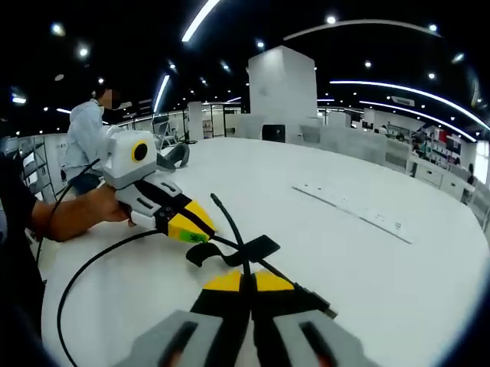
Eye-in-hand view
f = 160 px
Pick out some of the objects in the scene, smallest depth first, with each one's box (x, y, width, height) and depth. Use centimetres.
- black velcro strap: [186, 235, 94, 32], 20.2 cm
- white plastic strip: [292, 184, 121, 60], 34.2 cm

